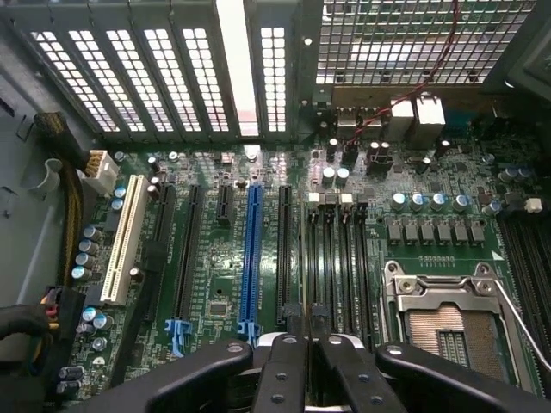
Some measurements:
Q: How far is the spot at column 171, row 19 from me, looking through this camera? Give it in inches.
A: 6.6 inches
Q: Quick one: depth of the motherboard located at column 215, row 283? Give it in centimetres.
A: 21.2 centimetres
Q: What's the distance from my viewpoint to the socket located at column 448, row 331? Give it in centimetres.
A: 19.2 centimetres
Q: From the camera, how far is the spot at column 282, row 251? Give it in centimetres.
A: 21.5 centimetres
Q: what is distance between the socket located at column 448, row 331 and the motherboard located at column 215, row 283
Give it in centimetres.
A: 14.0 centimetres
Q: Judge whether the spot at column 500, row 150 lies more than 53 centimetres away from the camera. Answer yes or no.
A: No
